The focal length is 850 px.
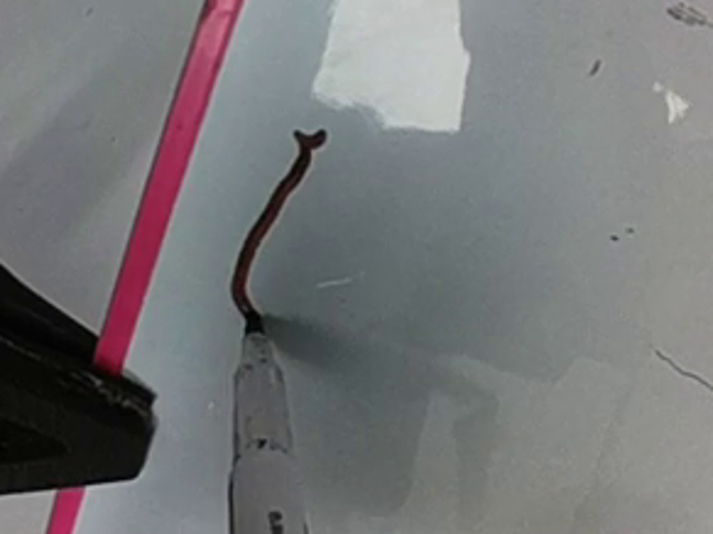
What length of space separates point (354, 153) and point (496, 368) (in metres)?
0.044

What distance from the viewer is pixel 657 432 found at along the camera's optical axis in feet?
0.462

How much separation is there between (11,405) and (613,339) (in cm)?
10.4

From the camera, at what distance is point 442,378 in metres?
0.145

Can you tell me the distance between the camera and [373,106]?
0.431 feet

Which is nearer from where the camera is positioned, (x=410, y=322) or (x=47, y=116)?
(x=410, y=322)

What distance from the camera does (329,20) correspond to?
0.128 meters

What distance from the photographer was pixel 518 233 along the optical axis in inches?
5.27

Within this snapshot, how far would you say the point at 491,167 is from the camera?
131 millimetres

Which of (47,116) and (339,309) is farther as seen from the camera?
(47,116)

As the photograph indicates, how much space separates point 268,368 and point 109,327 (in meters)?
0.035

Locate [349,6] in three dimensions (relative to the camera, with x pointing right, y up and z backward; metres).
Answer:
(-0.001, 0.040, -0.126)

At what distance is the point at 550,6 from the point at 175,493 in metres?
0.117

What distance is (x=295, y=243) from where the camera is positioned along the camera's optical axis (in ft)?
0.466

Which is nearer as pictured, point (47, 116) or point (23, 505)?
point (23, 505)

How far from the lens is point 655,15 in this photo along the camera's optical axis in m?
0.118

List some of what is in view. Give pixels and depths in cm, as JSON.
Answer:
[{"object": "board", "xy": [679, 334], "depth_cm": 13.4}, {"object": "white marker", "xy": [258, 454], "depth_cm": 11.8}]

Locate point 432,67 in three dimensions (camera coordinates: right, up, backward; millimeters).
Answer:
(12, 31, -127)
